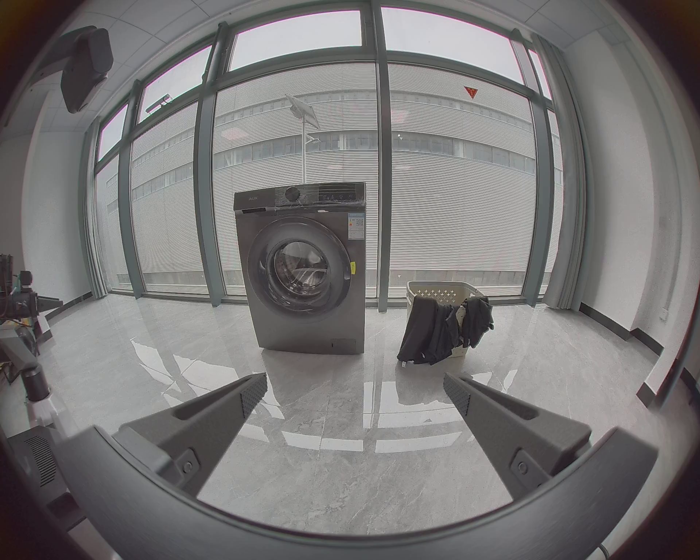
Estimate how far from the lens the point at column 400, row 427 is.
55.9 centimeters
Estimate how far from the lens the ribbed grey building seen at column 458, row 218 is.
130.4 centimeters
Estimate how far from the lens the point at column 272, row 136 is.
116.1 centimeters
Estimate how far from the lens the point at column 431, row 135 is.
109.4 centimeters
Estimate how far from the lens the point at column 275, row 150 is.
119.8 centimeters
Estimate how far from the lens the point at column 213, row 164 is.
123.6 centimeters
